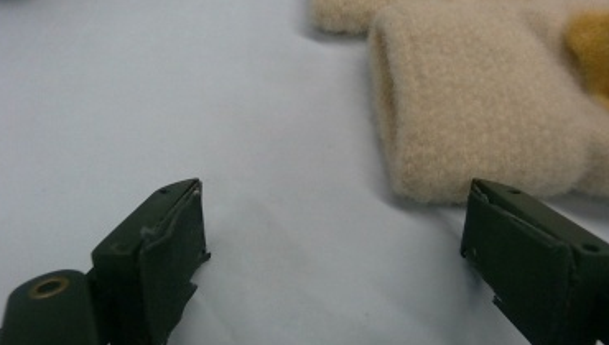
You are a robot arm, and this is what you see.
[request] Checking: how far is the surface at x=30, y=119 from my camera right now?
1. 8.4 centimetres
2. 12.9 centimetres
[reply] 2. 12.9 centimetres
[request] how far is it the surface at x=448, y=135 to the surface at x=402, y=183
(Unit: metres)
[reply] 0.018 metres
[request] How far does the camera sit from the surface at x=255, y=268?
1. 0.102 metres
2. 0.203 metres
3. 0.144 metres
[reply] 1. 0.102 metres
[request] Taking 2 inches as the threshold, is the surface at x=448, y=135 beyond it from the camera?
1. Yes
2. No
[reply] 1. Yes
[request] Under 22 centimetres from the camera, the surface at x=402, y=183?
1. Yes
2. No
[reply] 1. Yes
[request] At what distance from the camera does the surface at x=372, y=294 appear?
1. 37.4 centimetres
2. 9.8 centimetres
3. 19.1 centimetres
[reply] 2. 9.8 centimetres
